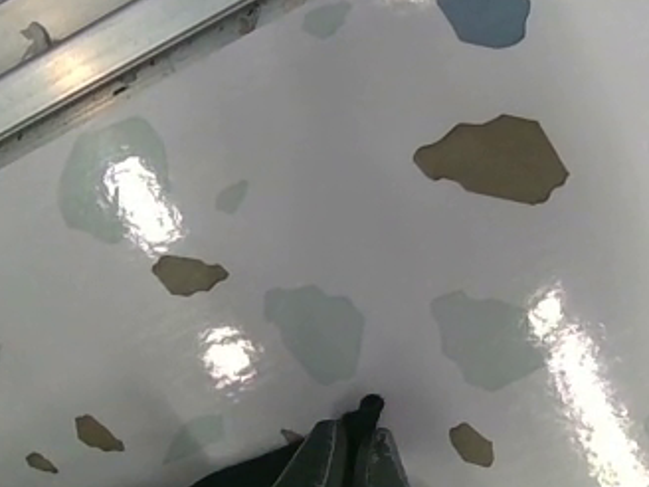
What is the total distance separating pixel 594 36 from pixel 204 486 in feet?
0.368

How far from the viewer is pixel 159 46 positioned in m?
0.156

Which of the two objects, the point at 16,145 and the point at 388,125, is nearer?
the point at 388,125

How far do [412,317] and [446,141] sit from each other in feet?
0.108

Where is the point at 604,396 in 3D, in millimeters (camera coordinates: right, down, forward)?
(54, 30, 143)

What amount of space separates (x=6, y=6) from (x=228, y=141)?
0.248 feet

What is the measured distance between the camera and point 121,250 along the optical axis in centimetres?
14.7

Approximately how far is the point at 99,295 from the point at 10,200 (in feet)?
0.076

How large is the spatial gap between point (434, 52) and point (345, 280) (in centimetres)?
4.3

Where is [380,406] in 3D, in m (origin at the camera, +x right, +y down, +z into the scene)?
(0.011, 0.032, 0.147)

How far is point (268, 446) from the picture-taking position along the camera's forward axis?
152mm

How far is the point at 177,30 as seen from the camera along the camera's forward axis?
0.505 ft

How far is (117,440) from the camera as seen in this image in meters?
0.155

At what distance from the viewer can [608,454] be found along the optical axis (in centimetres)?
14.5

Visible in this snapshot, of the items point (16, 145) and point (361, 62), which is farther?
point (16, 145)

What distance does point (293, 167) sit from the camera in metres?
0.141

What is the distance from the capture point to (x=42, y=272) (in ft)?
0.490

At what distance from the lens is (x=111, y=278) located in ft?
0.486

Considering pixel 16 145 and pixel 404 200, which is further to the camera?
pixel 16 145

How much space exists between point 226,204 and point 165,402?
41 millimetres

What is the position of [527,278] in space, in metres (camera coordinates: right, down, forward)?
(0.038, 0.006, 0.140)
